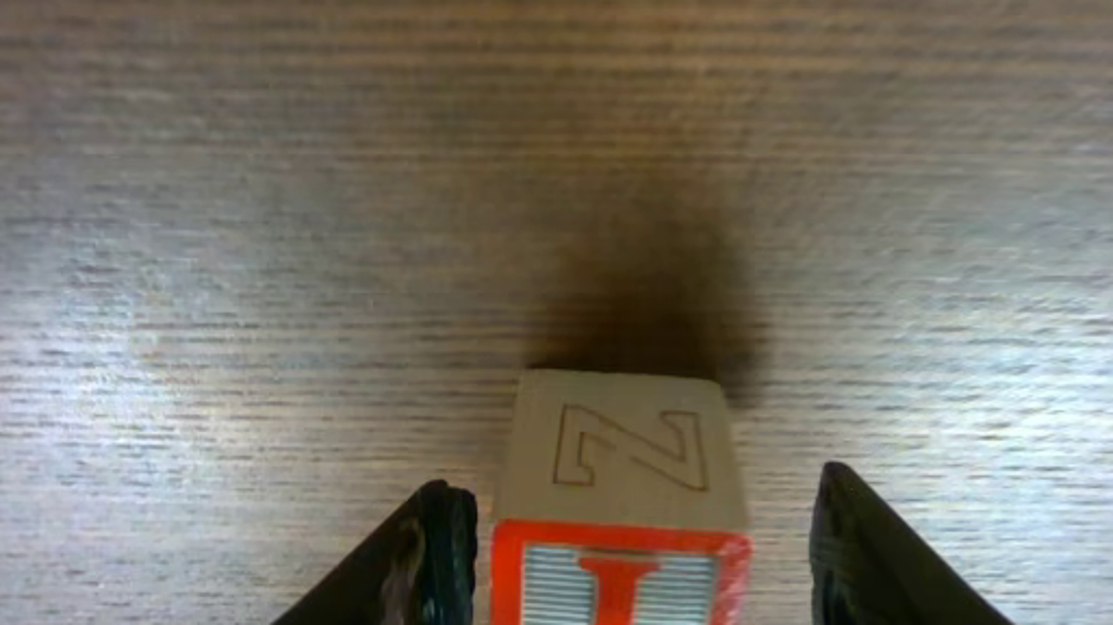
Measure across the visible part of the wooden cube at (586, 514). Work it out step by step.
Physical size ≈ 2.9 cm
Endpoints: (495, 514), (745, 514)
Size in pixels = 745 - 495 = 250 px
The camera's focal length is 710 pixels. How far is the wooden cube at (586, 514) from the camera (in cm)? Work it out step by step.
Depth = focal length * physical size / size in pixels = 710 * 2.9 / 250 = 8.2 cm
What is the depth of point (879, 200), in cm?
9.4
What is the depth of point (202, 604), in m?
0.13
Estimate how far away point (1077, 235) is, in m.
0.10
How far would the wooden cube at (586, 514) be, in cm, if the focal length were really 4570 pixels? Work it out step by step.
Depth = focal length * physical size / size in pixels = 4570 * 2.9 / 250 = 53.0 cm
